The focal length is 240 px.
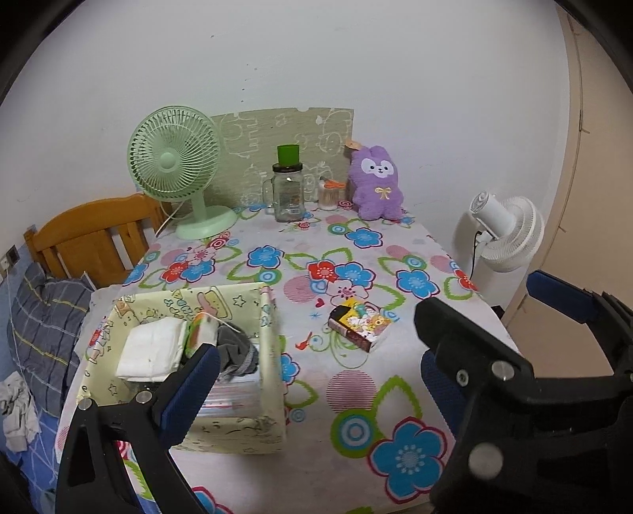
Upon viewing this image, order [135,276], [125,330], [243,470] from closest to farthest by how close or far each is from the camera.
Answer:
[243,470] → [125,330] → [135,276]

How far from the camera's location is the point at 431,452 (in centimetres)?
18.4

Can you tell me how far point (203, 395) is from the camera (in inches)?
3.38

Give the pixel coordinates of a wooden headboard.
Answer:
(95,233)

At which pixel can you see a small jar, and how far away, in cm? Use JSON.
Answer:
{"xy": [328, 194], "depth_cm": 61.8}

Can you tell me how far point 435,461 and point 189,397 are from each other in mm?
243

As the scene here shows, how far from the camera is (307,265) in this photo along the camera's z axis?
1.455ft

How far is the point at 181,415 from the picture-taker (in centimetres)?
6.7

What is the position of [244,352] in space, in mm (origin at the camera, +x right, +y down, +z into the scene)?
(-80, 82, 244)

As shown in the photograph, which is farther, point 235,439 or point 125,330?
point 125,330

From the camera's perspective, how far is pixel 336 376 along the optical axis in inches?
10.59

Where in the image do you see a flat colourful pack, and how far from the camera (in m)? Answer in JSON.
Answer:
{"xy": [359, 322], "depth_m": 0.308}

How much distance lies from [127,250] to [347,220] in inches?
29.95

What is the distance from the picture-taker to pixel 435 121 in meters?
0.577

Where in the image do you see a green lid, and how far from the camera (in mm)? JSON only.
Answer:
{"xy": [288, 155], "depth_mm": 502}

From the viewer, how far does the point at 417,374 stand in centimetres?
26.5

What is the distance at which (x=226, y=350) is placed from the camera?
22.4cm

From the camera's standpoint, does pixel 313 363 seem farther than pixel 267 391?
Yes

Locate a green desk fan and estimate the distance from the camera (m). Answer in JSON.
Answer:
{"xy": [178, 166], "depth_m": 0.387}

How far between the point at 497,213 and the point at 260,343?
2.535 feet

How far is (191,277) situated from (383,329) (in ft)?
1.156

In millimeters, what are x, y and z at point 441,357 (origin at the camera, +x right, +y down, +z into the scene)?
(38, 25, 65)

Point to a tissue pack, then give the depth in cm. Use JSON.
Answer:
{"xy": [202, 334], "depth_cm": 21.6}
